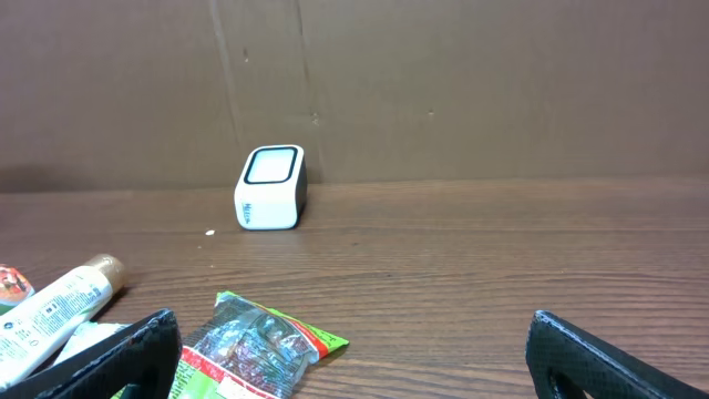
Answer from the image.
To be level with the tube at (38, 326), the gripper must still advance 175 mm.
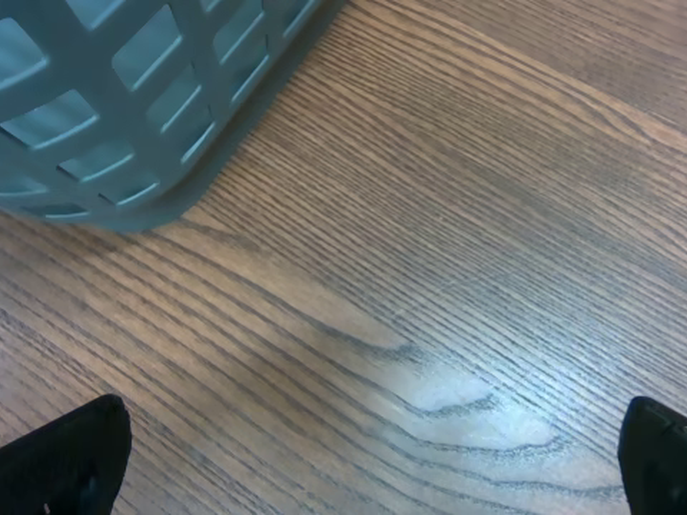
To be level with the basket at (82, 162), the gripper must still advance 64 mm.
